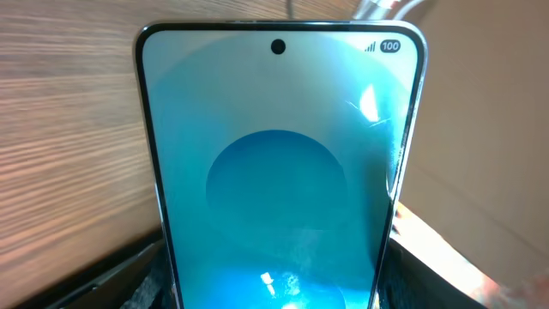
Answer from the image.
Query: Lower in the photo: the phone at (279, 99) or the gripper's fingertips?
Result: In the photo, the gripper's fingertips appear lower than the phone at (279, 99).
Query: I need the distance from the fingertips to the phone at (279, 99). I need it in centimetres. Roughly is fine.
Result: About 5 centimeters from the phone.
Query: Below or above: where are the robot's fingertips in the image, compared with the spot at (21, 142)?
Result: In the image, the robot's fingertips are below the spot at (21, 142).
